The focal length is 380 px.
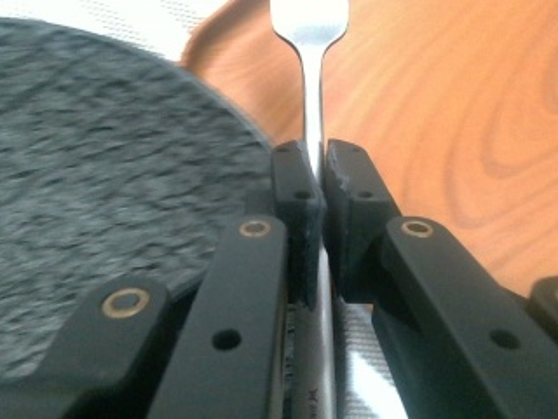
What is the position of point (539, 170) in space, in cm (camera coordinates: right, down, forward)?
(11.4, -1.7, 16.2)

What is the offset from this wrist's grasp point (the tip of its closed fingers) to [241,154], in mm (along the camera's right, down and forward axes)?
(-20, -14, 18)

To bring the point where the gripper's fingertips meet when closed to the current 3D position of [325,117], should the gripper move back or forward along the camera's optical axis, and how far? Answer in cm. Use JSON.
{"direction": "forward", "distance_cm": 4.5}

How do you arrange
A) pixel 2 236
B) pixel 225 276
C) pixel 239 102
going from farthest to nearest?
pixel 239 102 > pixel 2 236 > pixel 225 276

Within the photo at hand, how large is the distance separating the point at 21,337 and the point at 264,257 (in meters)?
0.097

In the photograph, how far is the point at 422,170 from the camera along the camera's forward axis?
0.506 feet

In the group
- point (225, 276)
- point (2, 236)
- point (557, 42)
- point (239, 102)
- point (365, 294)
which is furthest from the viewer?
point (557, 42)

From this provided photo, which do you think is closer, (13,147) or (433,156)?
(13,147)

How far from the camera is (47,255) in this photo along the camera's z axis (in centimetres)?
12.4

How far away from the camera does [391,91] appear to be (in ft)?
0.518

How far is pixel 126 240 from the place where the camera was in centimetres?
12.6

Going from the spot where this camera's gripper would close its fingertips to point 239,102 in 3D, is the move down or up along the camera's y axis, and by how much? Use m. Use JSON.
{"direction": "up", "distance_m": 0.037}

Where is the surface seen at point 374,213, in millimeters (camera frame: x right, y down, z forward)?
(20, 1, 80)

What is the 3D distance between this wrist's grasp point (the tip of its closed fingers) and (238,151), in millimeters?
32

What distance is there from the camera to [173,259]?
126 millimetres

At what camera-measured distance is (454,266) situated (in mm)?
65

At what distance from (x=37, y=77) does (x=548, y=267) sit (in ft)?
0.676

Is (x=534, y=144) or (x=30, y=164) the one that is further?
(x=534, y=144)

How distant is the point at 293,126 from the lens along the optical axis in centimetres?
15.0

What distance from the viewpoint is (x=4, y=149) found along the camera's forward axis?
0.410ft

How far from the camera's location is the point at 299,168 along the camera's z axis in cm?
9.4

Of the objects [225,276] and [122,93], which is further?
[122,93]

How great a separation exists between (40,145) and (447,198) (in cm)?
15.1

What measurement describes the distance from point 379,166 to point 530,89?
8.3cm

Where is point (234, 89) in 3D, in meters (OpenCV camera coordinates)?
(-0.017, -0.046, 0.148)
